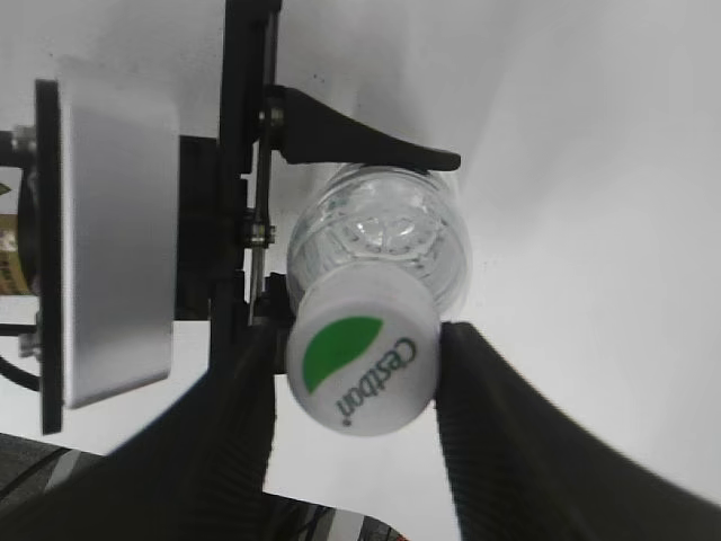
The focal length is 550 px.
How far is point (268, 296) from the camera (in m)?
0.221
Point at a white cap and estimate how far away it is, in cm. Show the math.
Pixel: (362, 355)
Opposite edges: (361, 434), (365, 262)
Span in the image = √((365 − 361)² + (434 − 262)²) = 172 px
Real span ≈ 3.6 cm
Distance from the camera = focal length × real span ÷ span in the image = 550 × 3.6 ÷ 172 = 11.5 cm
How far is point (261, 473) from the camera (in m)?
0.107
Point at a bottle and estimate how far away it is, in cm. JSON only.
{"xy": [376, 321], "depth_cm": 10.6}
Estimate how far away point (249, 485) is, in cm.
9.7
